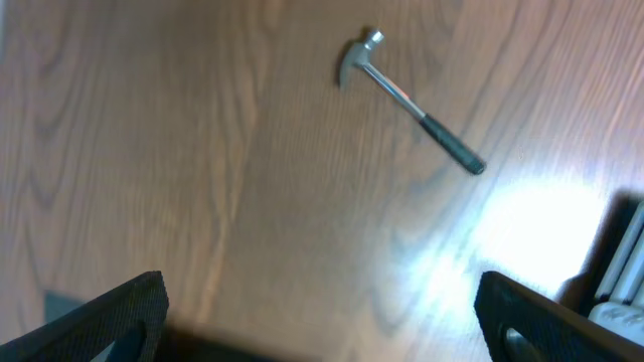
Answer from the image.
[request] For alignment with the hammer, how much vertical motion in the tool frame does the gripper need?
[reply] up 44 mm
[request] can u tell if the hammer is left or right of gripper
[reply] right
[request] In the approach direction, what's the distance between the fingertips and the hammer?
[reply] about 279 mm
